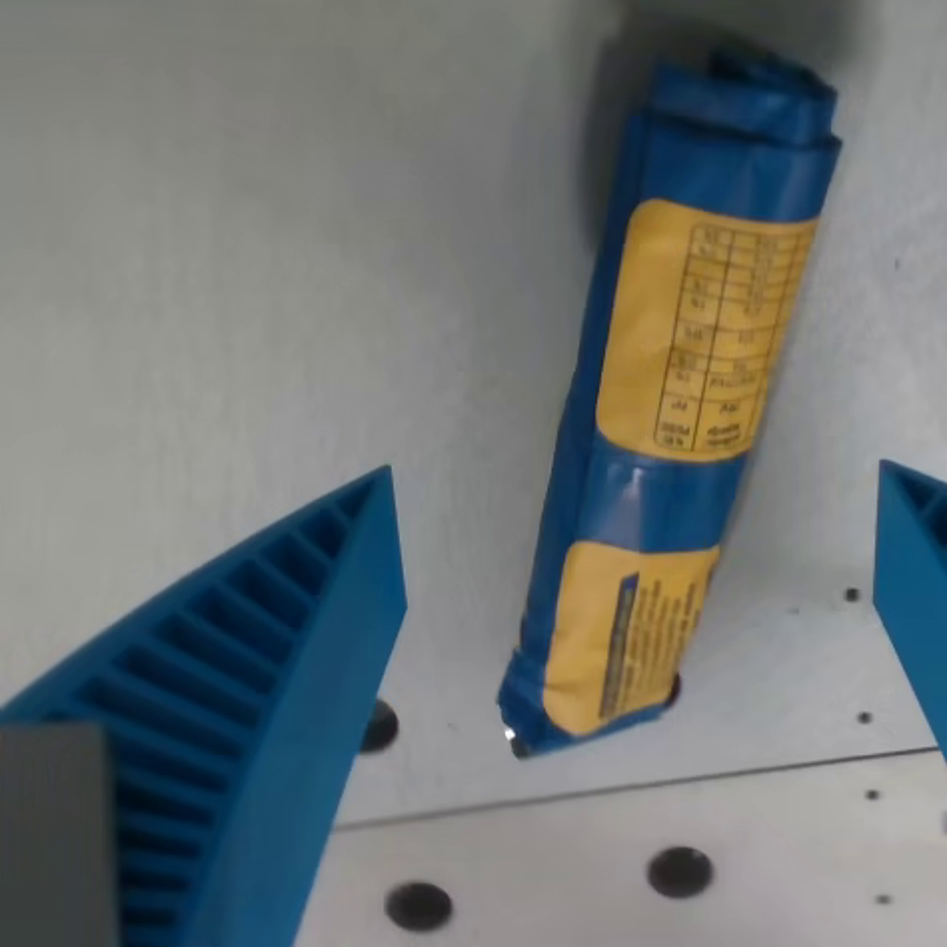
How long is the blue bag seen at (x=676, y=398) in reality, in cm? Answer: 14.5
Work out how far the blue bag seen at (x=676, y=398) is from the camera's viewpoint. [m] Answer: 0.228
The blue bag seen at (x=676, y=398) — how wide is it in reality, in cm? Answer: 3.8
